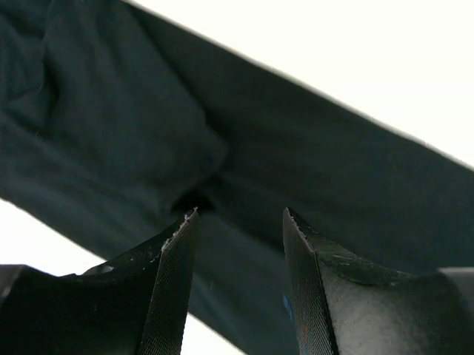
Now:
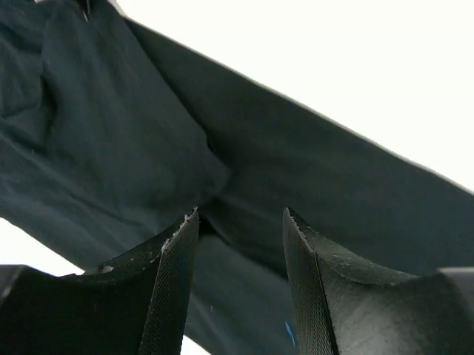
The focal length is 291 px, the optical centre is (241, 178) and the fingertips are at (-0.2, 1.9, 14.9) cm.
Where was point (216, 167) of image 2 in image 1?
[214, 145]
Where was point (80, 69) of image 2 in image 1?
[82, 51]
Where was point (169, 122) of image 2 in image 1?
[169, 102]
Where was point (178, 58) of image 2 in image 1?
[178, 38]
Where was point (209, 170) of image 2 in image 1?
[208, 149]
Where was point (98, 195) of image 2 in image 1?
[100, 176]
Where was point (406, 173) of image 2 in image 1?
[403, 148]
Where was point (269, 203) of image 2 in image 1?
[267, 179]
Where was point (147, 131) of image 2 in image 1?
[147, 112]
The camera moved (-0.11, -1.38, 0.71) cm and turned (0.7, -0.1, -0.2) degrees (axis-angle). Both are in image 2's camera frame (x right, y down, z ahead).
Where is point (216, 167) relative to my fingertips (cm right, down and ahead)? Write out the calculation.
Same point in image 1: (214, 145)
Lens distortion: small
Corrected for the turn = (214, 145) rotated by (-0.7, 0.1, 0.2) degrees = (215, 149)
Disparity in y = 149 - 167 = -18 px
Pixels from centre = 149 - 178 = -29 px
Depth = (focal length · move down - pixels from centre · move ahead) / disparity = (291 · (-1.38) - (-29) · 0.71) / (-18) = (-401.58 - (-20.59)) / (-18) = -380.99 / (-18) = 21.2 cm
Right of the camera = (x - centre x) · depth / focal length = (216 - 241) · 21.2 / 291 = -1.8 cm
Down from the camera = (y - centre y) · depth / focal length = (167 - 178) · 21.2 / 291 = -0.8 cm
From the fingertips = (right, down, depth) - fingertips = (-1.8, -0.8, 21.2) - (-0.2, 1.9, 14.9) = (-1.6, -2.7, 6.3) cm
Would the fingertips close on that exact spot? no
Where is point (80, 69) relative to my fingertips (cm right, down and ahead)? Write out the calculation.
Same point in image 1: (82, 51)
Lens distortion: small
Corrected for the turn = (82, 51) rotated by (-0.7, 0.1, 0.2) degrees = (84, 55)
Disparity in y = 55 - 69 = -14 px
Pixels from centre = 55 - 178 = -123 px
Depth = (focal length · move down - pixels from centre · move ahead) / disparity = (291 · (-1.38) - (-123) · 0.71) / (-14) = (-401.58 - (-87.33)) / (-14) = -314.25 / (-14) = 22.4 cm
Right of the camera ≈ -12.5 cm
Down from the camera ≈ -8.6 cm
From the fingertips = (right, down, depth) - fingertips = (-12.5, -8.6, 22.4) - (-0.2, 1.9, 14.9) = (-12.3, -10.5, 7.5) cm
Would the fingertips close on that exact spot? no
